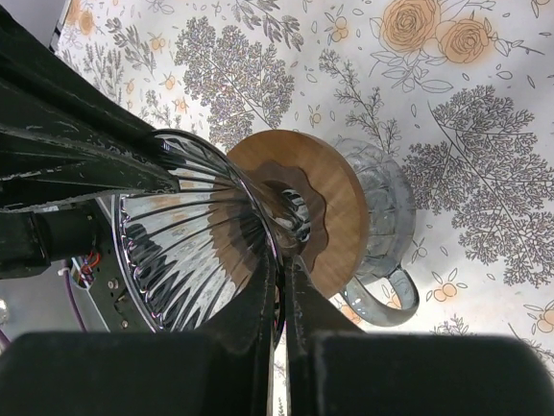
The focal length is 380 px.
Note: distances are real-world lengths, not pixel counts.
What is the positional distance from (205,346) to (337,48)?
290 millimetres

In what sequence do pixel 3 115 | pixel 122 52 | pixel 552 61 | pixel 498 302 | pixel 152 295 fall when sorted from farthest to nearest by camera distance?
pixel 122 52
pixel 498 302
pixel 552 61
pixel 152 295
pixel 3 115

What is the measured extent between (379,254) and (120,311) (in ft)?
1.209

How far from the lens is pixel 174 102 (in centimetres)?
39.7

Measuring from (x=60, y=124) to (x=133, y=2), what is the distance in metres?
0.354

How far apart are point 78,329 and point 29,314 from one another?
0.160 meters

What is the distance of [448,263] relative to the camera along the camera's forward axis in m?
0.258

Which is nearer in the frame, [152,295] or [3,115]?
[3,115]

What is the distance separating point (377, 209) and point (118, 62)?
35.8 centimetres

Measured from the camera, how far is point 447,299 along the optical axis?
260 millimetres

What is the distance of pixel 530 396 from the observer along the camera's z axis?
29mm

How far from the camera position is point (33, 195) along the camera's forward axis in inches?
6.35

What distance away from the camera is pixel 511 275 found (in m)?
0.236

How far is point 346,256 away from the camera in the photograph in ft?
0.594

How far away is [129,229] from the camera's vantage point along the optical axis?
0.192m

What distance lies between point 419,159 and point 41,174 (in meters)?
0.224

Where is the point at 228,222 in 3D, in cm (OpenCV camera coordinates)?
(-2.6, 0.8, 20.4)

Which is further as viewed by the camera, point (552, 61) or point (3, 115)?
point (552, 61)

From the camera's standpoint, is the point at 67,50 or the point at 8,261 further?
the point at 67,50

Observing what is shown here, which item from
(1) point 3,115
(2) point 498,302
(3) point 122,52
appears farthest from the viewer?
(3) point 122,52

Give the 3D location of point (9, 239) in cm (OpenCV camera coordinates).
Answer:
(-27.7, 3.3, 39.0)

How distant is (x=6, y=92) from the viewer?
0.403 ft

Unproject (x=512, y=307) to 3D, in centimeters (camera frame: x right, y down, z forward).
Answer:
(15.3, 6.5, 23.8)
